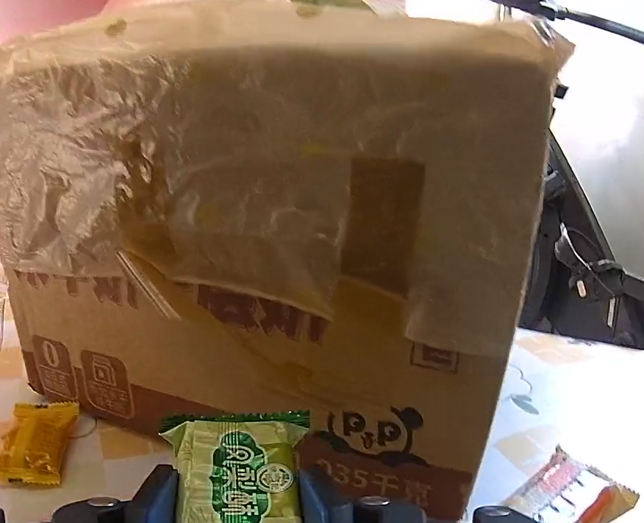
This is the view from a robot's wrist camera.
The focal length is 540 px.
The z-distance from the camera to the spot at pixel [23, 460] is 25.3cm.
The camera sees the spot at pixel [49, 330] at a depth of 29.6cm.
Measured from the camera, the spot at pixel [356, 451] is 24.6cm away.
